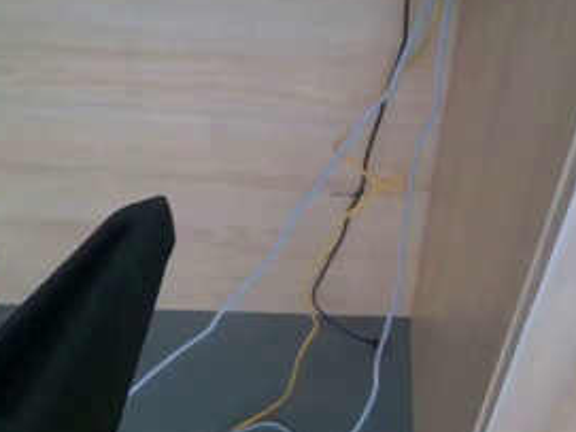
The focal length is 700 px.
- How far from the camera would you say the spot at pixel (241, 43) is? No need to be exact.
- 0.94 meters
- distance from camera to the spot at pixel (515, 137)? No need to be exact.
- 0.55 meters
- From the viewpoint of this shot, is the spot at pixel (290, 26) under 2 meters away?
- Yes
